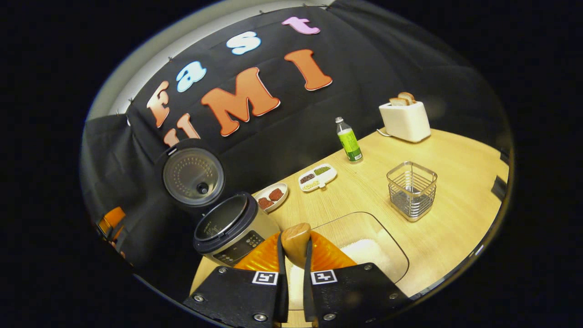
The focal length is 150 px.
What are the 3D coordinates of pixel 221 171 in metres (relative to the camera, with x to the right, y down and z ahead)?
(-0.231, 0.020, 0.428)

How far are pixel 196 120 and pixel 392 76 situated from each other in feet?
4.085

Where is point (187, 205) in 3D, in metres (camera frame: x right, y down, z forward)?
(-0.341, 0.142, 0.368)

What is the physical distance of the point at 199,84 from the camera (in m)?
0.578

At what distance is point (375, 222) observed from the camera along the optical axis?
0.860 ft

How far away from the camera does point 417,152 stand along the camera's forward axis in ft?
1.223

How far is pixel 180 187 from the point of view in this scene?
13.98 inches

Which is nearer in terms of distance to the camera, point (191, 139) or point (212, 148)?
point (191, 139)

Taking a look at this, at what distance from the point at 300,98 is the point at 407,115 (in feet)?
1.661

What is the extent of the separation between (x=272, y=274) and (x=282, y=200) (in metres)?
0.498

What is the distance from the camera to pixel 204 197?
406 mm

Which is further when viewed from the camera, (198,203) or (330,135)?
(330,135)

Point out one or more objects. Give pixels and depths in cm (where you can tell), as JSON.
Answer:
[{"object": "wooden spoon", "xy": [296, 239], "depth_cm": 10.9}, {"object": "wire chopstick holder", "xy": [411, 191]}, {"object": "green bottle", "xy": [349, 140], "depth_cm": 50.2}, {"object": "rice cooker", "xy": [234, 228], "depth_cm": 24.6}]

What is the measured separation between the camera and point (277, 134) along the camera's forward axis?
0.736 meters

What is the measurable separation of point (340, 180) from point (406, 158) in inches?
10.33

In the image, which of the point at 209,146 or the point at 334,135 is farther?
the point at 334,135

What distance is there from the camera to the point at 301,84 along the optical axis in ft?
2.080

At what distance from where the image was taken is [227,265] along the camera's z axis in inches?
8.99
